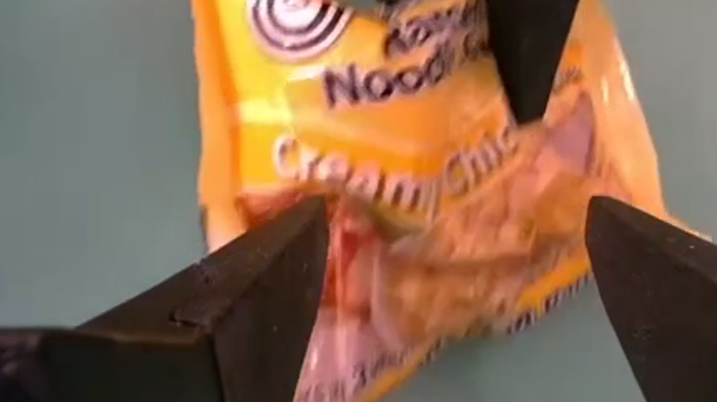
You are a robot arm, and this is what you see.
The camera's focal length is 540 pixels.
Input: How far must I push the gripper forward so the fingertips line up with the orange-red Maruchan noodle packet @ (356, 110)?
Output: Roughly 0.5 centimeters ahead of the tips.
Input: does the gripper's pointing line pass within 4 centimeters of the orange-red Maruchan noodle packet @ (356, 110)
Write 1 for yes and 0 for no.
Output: 1
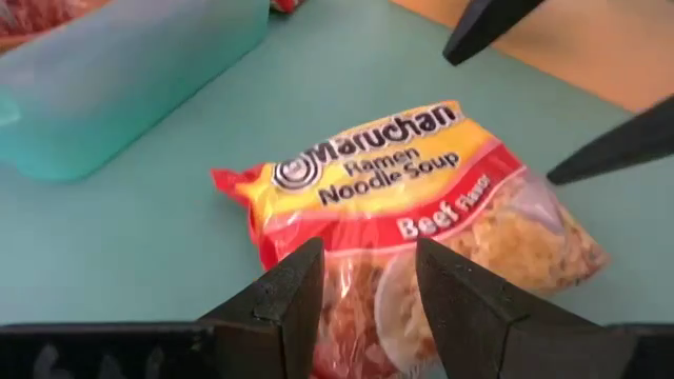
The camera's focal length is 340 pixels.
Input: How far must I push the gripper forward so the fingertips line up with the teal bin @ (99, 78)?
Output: Roughly 4.8 centimeters ahead of the tips.
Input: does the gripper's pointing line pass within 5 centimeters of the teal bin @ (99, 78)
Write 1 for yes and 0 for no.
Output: 0
